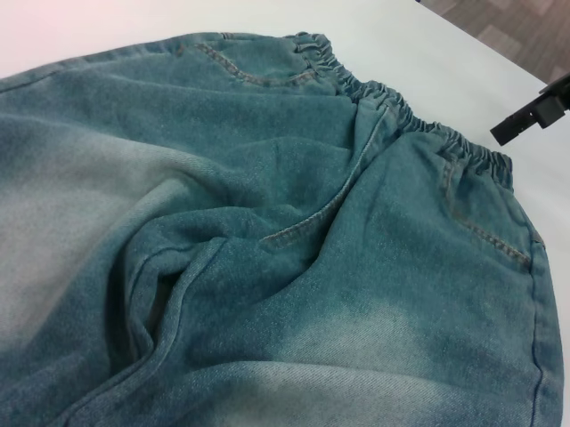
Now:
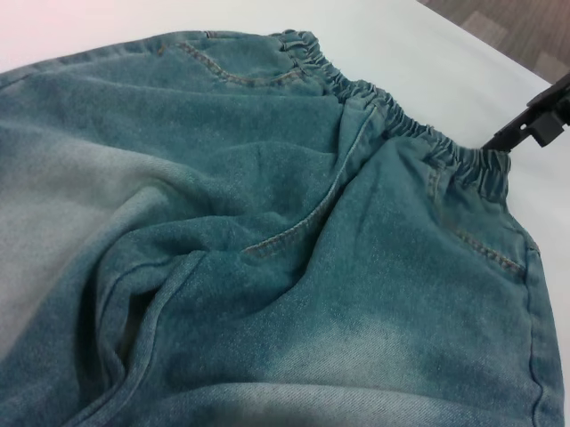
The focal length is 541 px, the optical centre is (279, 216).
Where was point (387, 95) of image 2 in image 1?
[398, 95]
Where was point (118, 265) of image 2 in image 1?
[145, 247]
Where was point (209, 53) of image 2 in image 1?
[226, 54]
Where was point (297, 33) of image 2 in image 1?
[310, 35]
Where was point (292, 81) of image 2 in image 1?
[306, 81]
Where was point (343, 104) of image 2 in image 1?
[356, 104]
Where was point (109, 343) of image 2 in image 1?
[138, 318]
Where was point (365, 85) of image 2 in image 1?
[376, 86]
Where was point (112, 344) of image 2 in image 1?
[141, 319]
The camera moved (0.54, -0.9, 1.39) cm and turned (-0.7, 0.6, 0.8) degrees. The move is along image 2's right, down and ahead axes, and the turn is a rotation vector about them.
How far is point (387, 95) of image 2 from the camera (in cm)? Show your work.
Same point in image 1: (398, 95)
Lens distortion: small
With the camera's turn undone = (398, 95) rotated by (0.7, -0.6, -0.8) degrees = (391, 87)
Disparity in y = 87 - 95 = -8 px, too small to triangulate
Estimated depth ≈ 44.7 cm
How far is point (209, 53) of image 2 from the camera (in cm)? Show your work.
Same point in image 1: (226, 54)
Lens distortion: small
With the camera's turn undone = (226, 54) rotated by (0.7, -0.6, -0.8) degrees = (218, 47)
Disparity in x = 218 - 209 = 9 px, too small to triangulate
Estimated depth ≈ 42.4 cm
